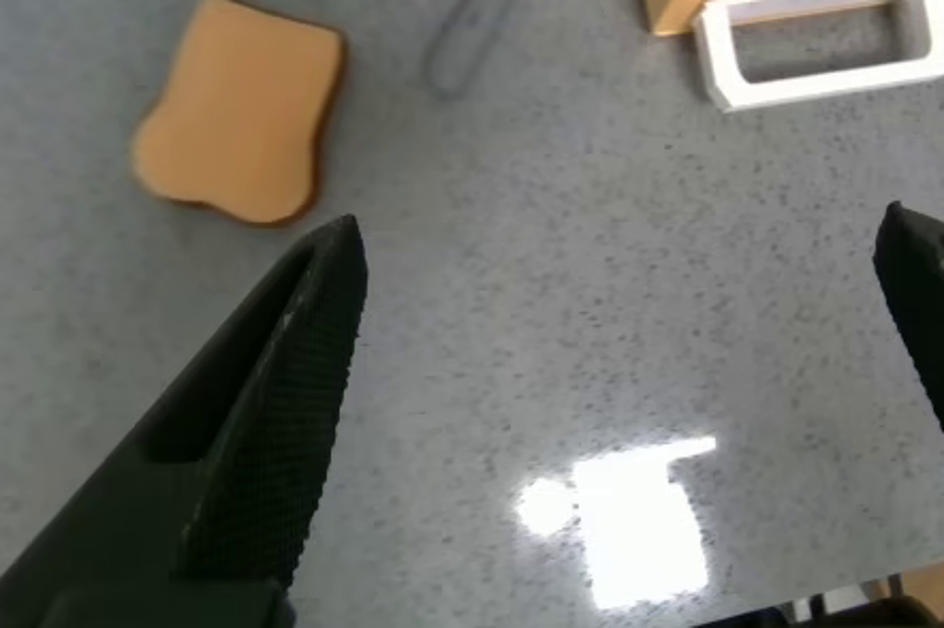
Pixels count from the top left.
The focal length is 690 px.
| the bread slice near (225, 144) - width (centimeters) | 8.3 |
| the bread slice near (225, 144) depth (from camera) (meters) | 0.369 |
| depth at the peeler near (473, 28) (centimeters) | 38.7 |
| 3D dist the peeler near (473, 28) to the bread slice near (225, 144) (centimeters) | 14.8 |
